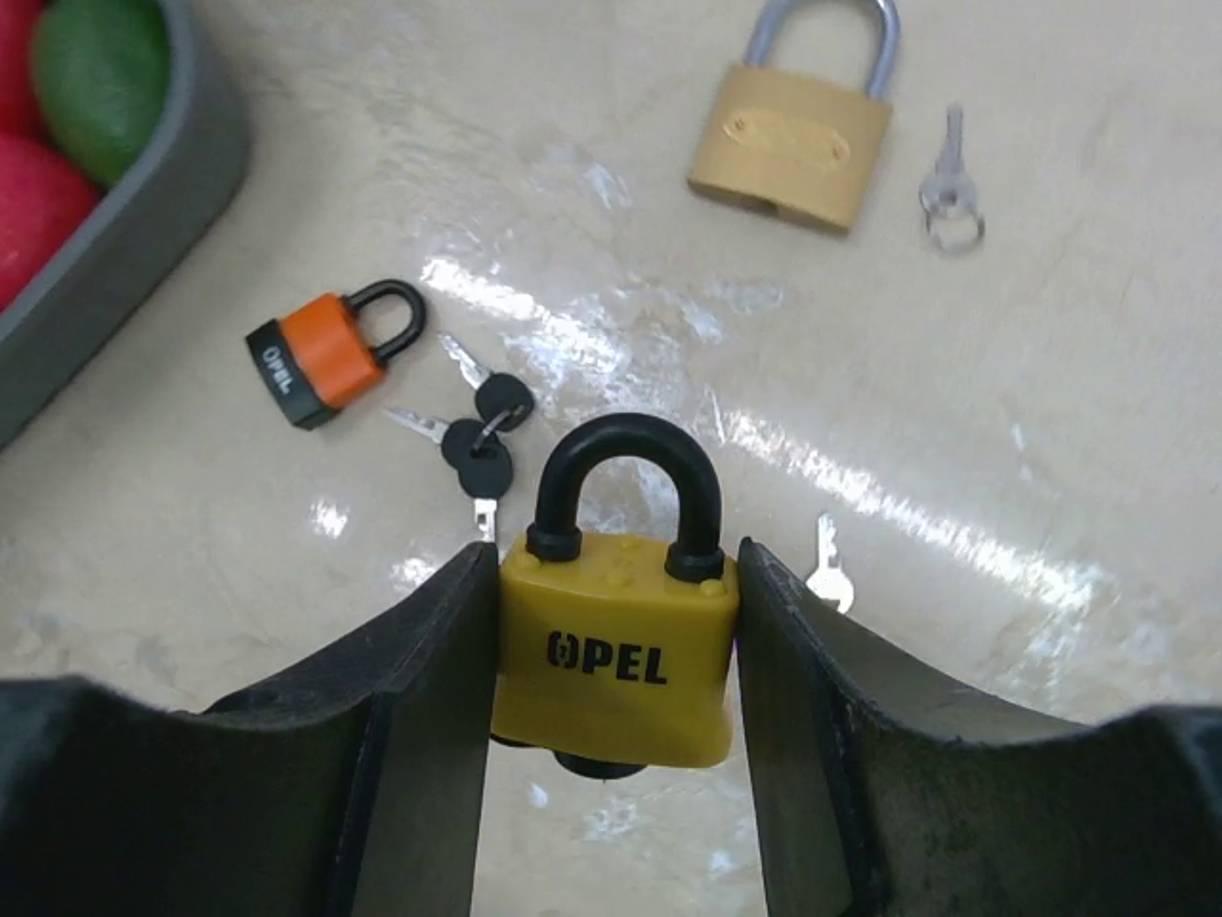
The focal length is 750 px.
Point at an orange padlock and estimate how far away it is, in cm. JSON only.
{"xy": [312, 354], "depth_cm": 30.4}
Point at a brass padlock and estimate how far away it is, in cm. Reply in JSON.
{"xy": [791, 142], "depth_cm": 28.5}
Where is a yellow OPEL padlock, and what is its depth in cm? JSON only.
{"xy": [617, 621], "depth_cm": 12.8}
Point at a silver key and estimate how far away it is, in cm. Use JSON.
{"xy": [478, 373], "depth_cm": 31.5}
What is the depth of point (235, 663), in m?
0.326
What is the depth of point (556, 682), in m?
0.133
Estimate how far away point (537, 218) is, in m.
0.316
